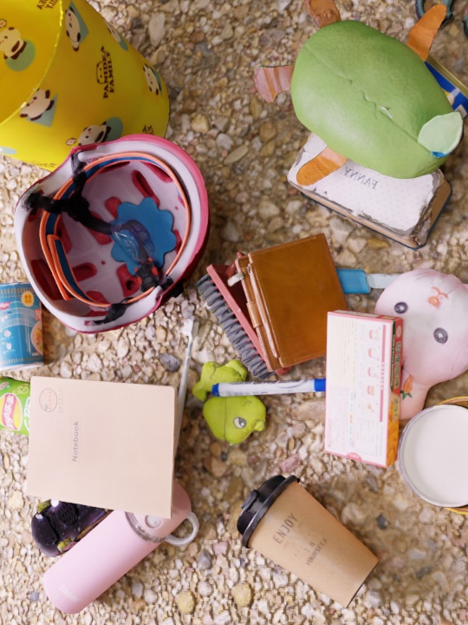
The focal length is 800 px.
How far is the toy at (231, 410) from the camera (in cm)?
92.6
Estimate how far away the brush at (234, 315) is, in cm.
90.2
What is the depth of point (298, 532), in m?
0.788
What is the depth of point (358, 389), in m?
0.819
